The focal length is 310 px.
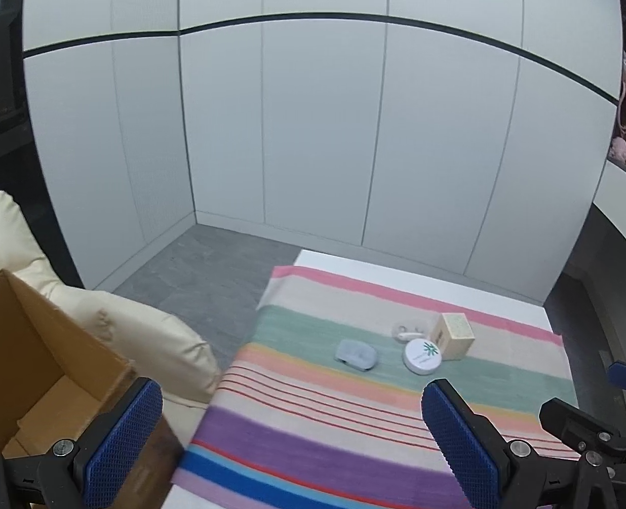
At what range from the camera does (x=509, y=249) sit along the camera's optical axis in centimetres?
108.2

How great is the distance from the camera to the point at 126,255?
45.96 inches

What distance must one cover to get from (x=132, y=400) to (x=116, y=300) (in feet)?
1.16

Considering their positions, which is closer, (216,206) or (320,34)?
(320,34)

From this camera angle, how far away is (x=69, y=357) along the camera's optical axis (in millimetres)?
282

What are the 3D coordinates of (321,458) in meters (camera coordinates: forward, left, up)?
(0.284, -0.013, -0.220)

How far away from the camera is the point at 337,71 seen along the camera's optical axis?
0.99 meters

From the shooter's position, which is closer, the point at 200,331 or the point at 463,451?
the point at 463,451

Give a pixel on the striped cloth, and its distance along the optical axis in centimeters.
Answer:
(343,456), 28.8 centimeters

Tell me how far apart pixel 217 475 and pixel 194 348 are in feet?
0.52

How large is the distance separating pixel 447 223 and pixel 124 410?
4.044 feet

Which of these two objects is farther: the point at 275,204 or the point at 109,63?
the point at 275,204

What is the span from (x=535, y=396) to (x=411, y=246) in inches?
37.08

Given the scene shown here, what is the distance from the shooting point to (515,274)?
1120 millimetres

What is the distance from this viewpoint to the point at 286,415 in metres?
0.33

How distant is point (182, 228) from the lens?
1.51 meters

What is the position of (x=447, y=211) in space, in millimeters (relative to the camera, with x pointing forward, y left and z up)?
(1120, -520, 175)

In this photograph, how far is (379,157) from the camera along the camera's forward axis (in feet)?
3.65
